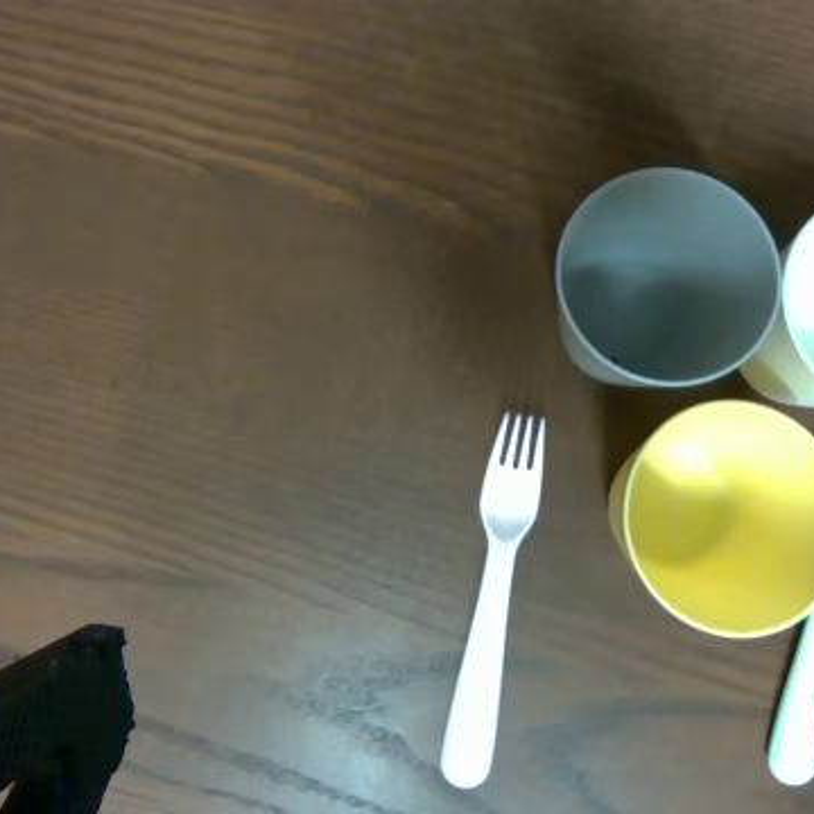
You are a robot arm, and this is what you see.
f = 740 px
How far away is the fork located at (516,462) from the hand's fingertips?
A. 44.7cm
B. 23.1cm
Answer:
B
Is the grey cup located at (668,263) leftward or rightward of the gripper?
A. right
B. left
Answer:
A
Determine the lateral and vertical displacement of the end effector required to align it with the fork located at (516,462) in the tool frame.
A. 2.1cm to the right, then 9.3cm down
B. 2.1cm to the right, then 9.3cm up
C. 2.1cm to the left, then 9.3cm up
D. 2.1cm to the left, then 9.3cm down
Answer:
A
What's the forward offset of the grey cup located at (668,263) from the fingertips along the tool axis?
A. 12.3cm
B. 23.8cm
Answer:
B
